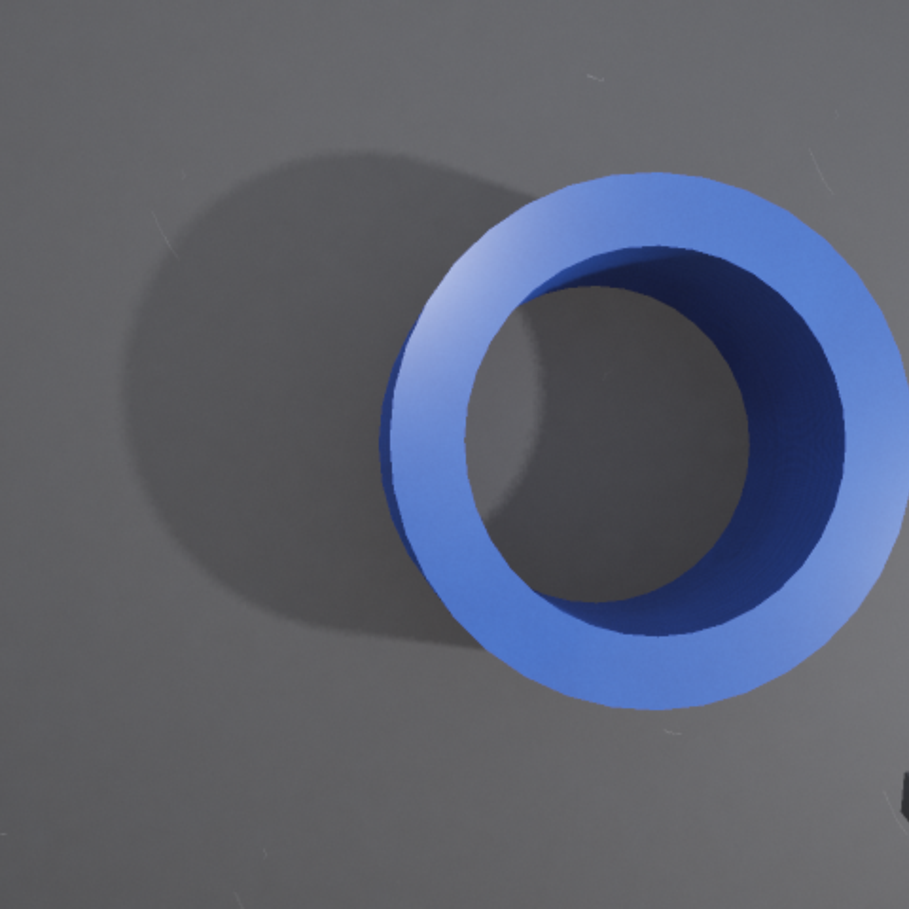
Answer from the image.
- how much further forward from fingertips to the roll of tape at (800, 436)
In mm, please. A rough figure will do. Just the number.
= 115
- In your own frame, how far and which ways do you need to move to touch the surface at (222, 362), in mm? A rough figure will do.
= left: 50, up: 33 and forward: 134
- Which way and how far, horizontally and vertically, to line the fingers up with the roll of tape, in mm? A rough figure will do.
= right: 79 and up: 19
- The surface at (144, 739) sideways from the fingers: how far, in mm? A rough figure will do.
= left: 67
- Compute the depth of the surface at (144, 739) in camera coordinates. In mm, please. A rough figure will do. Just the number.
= 241
